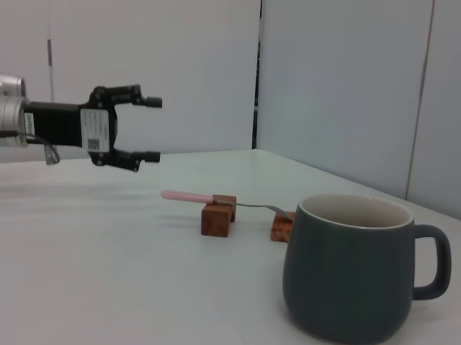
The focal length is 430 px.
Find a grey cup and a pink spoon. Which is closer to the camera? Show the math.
Grey cup: pixel (345, 273), depth: about 27.9 cm
Pink spoon: pixel (194, 195), depth: about 48.9 cm
Compare the depths: 27.9 < 48.9
Answer: grey cup
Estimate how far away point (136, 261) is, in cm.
40.4
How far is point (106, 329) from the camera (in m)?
0.301
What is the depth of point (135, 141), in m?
0.843
